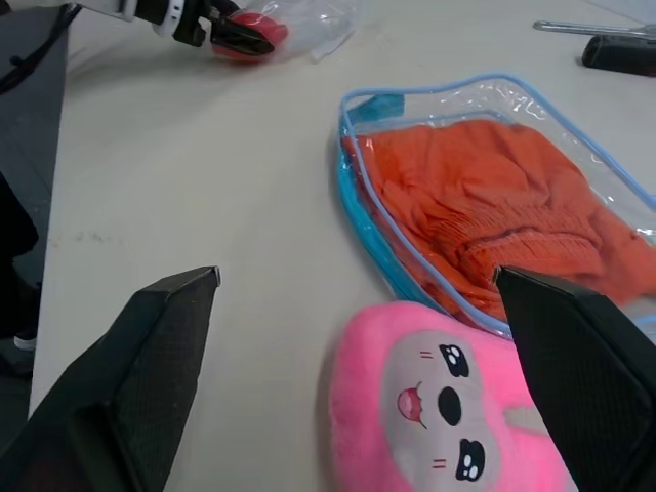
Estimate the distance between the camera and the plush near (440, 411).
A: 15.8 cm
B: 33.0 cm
A
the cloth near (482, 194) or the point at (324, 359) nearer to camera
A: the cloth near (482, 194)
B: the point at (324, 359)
B
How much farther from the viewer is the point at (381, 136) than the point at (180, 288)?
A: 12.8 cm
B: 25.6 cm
B
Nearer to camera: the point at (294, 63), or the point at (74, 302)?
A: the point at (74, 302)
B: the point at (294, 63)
A
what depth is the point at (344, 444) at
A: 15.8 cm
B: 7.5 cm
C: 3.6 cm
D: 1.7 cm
A
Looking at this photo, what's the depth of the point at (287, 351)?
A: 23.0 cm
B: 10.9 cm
A
